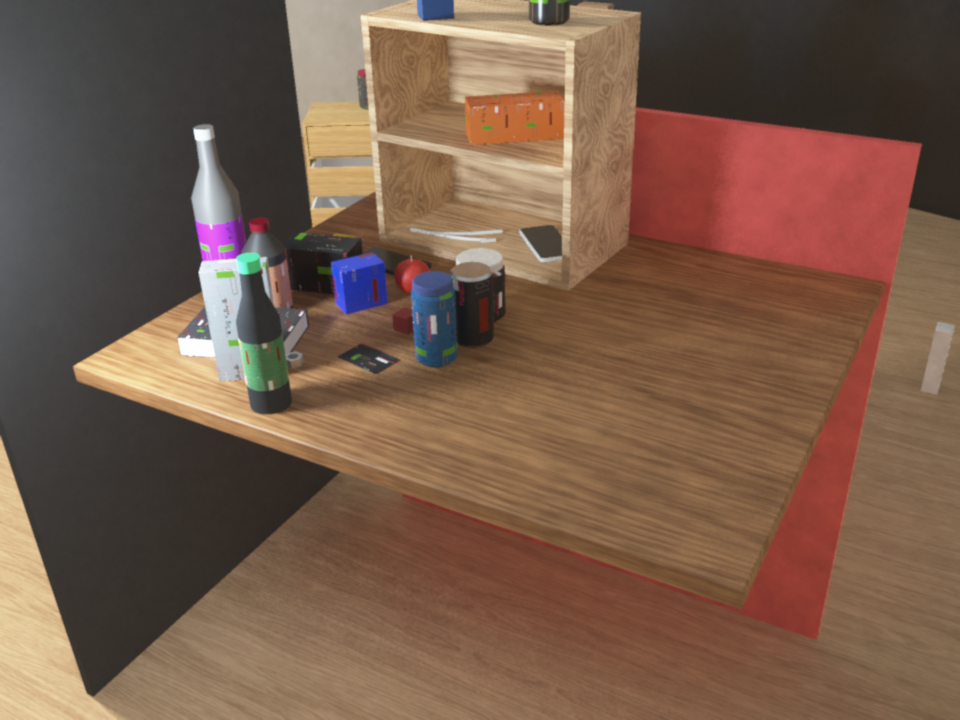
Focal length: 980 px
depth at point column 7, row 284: 1.7 m
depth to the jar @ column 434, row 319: 1.5 m
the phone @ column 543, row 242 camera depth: 1.8 m
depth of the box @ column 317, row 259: 1.7 m
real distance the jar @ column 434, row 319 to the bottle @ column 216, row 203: 0.4 m
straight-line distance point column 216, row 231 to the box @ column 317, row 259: 0.2 m
